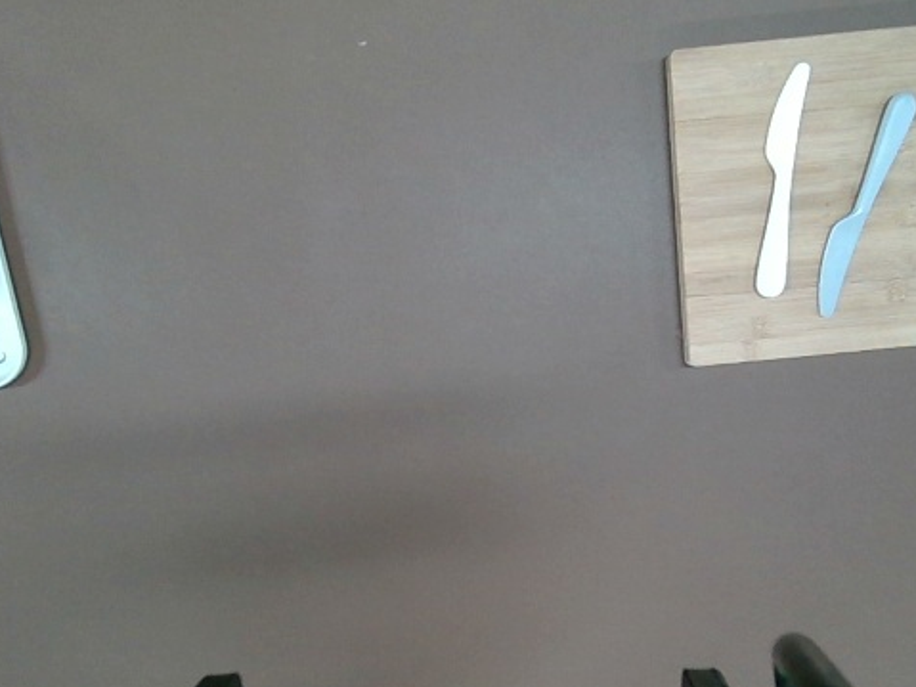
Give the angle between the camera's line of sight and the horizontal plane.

85°

